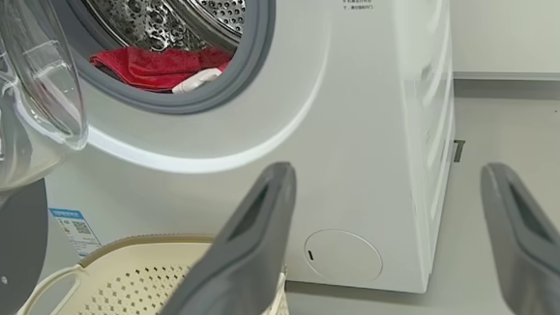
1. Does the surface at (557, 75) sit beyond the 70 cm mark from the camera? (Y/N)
Y
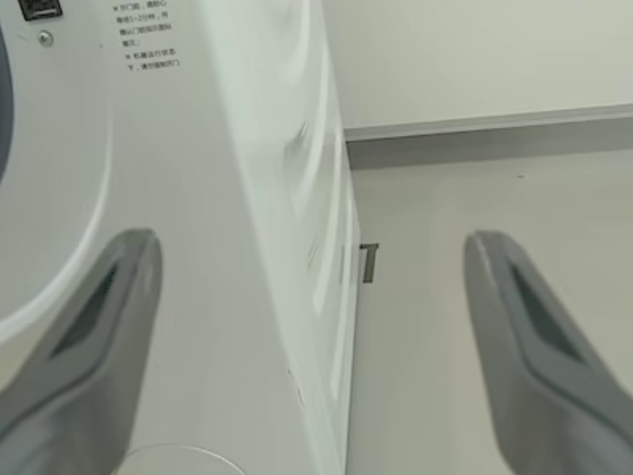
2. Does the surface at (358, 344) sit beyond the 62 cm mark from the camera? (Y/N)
Y
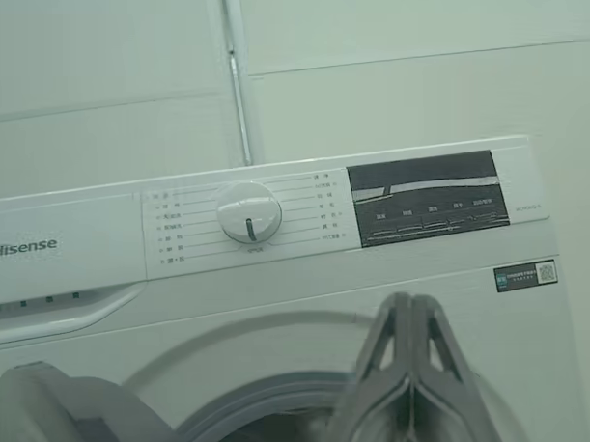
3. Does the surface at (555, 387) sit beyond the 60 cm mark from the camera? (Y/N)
N
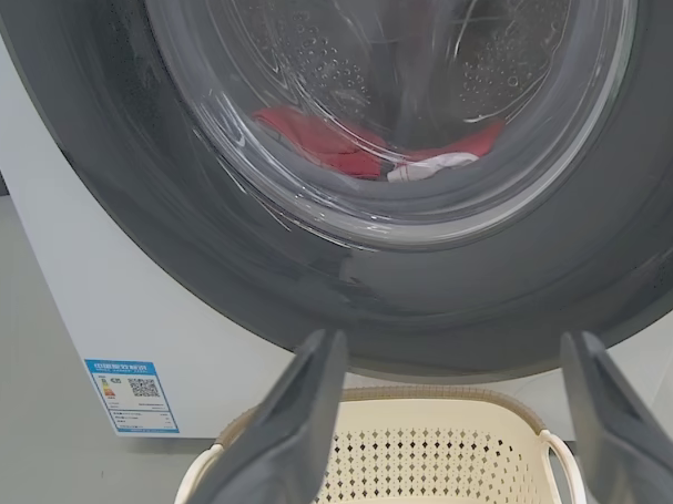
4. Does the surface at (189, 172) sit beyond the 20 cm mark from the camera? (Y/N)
Y
